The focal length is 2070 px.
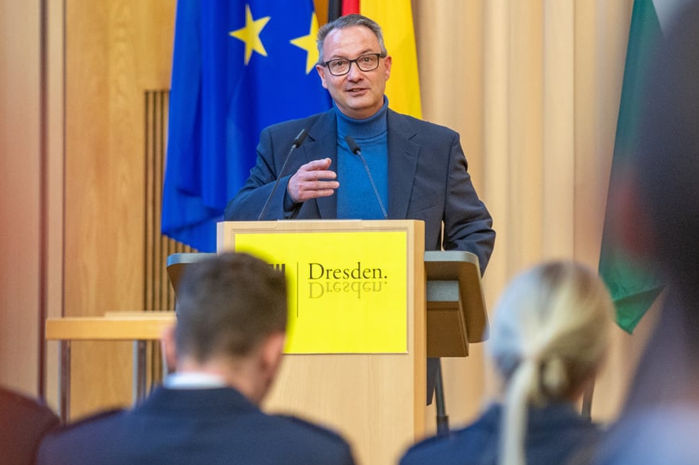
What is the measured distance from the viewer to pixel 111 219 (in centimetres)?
1145

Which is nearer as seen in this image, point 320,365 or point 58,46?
point 320,365

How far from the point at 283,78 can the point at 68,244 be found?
66.9 inches

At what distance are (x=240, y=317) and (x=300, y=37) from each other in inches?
290

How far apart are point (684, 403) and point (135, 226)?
8994 mm

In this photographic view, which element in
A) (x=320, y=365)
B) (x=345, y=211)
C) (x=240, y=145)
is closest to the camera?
(x=320, y=365)

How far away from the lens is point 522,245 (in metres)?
10.8

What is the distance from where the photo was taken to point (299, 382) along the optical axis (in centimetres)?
529

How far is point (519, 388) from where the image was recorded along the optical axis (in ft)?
10.6

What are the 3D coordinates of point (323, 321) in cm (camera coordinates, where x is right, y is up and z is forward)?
(-7, -23, 525)

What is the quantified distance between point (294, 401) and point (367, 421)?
201 mm

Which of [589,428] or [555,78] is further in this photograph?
[555,78]

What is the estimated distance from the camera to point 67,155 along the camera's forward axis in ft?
37.4

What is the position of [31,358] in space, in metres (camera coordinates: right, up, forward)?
(-1.73, -0.69, 11.27)

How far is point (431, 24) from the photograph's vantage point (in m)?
11.0

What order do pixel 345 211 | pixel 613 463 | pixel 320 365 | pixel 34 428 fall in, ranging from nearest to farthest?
pixel 613 463 < pixel 34 428 < pixel 320 365 < pixel 345 211

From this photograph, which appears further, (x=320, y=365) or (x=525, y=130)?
(x=525, y=130)

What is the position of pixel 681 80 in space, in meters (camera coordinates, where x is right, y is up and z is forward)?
(0.39, 0.18, 2.41)

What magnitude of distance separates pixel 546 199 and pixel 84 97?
2.65 m

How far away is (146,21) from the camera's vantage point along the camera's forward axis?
11468mm

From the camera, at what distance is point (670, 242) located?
96.5 inches

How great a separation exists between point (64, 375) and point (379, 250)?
4933 mm

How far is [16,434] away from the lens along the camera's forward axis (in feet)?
11.3
